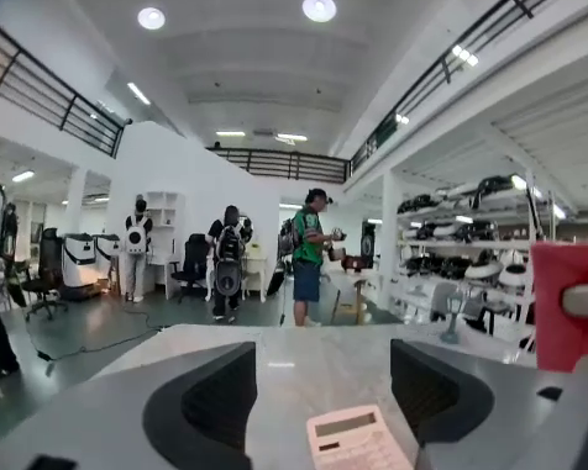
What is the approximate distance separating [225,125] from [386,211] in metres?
5.48

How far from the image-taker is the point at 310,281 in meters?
1.73

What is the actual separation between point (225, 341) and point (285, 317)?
193.9cm

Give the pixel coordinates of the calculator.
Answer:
(360, 461)

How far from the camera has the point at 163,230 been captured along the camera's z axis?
3.14 m

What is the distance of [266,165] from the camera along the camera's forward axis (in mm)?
4899

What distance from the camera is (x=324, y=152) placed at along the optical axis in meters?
5.69

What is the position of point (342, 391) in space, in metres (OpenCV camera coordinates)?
(0.092, 0.327, 0.300)

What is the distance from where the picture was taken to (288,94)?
451.1cm

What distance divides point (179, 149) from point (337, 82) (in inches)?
152.99

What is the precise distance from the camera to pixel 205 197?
331.5 centimetres

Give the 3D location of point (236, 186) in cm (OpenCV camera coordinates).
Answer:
(-106.7, -89.4, 342.8)

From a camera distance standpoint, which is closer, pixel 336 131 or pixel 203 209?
pixel 203 209

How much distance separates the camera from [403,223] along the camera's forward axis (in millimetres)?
2549

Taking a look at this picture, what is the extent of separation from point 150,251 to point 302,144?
4.89 m

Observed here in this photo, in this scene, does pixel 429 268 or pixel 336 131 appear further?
pixel 336 131

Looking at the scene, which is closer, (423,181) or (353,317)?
(353,317)

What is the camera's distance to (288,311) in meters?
2.54
